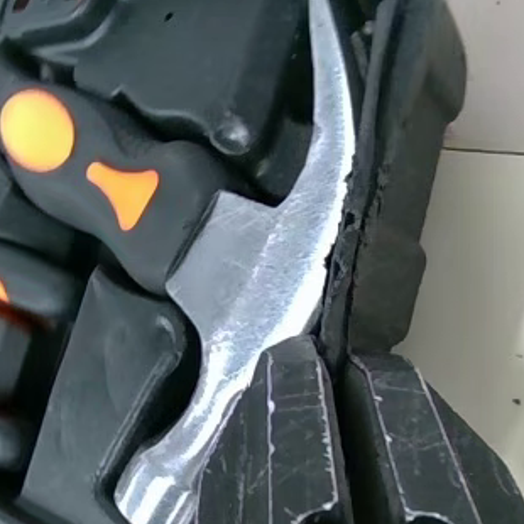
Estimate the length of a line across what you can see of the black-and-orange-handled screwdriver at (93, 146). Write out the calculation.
Actual size ≈ 3.0 cm
Opposite edges: (50, 216), (117, 108)
Size in the image = sqrt((117 - 50)^2 + (216 - 108)^2) = 127 px
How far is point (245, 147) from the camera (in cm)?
13.0
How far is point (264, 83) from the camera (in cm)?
13.4
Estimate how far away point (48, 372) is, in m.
0.159
